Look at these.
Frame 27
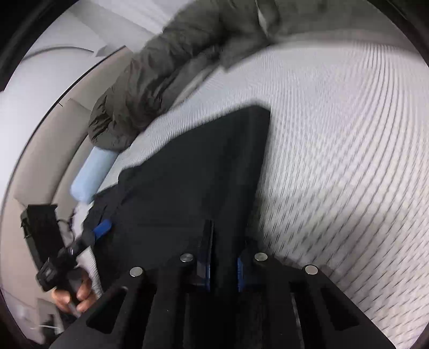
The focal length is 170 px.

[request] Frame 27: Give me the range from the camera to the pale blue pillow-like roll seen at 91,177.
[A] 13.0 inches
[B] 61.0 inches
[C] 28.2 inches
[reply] C
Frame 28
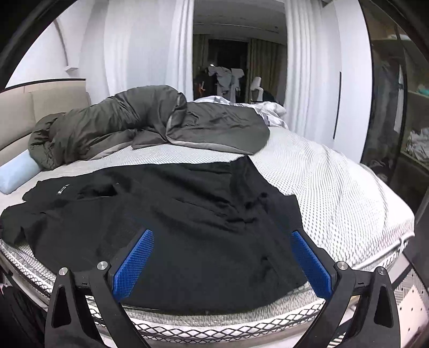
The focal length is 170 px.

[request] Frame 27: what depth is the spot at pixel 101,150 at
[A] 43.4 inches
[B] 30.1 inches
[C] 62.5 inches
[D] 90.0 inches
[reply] B
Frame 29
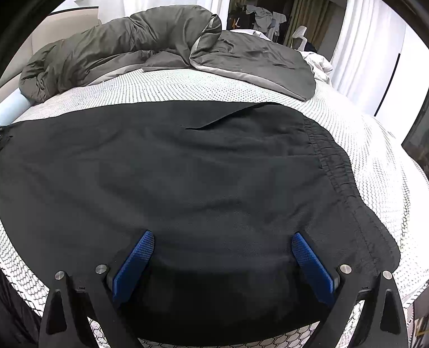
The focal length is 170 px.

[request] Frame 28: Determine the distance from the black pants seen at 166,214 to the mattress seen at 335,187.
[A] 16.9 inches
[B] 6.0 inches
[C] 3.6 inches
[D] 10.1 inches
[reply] A
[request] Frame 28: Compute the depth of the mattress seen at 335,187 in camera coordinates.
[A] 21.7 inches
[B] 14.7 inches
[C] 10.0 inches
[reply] B
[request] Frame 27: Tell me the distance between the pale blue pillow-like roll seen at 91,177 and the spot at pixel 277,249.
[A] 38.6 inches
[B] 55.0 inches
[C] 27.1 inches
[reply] A
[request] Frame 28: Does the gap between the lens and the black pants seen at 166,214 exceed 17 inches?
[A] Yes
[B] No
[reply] B
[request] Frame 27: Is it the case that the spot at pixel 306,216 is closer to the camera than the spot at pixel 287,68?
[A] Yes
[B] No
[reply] A
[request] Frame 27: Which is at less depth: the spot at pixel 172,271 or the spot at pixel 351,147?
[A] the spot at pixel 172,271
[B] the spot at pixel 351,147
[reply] A
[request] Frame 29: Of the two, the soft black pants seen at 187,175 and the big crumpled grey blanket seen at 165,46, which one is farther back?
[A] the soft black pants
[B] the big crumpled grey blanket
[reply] B
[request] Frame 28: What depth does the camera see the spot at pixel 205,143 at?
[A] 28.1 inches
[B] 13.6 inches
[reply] A
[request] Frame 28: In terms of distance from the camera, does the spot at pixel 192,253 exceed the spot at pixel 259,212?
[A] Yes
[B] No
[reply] B
